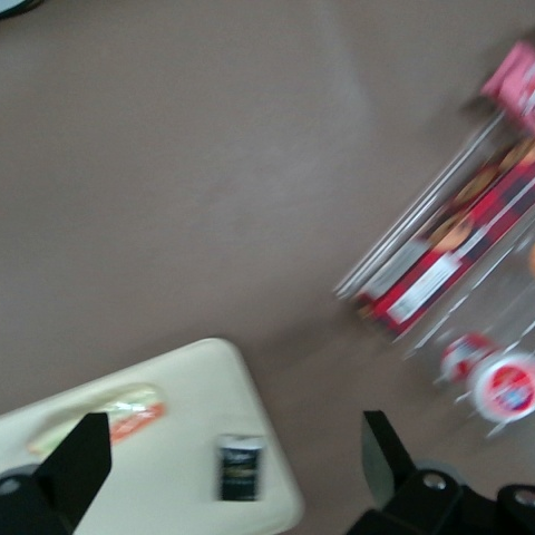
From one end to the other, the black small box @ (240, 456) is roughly 8 centimetres.
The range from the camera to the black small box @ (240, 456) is 52 centimetres.
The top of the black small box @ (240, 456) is 3 centimetres above the tabletop.
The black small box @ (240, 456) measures 5 centimetres across.
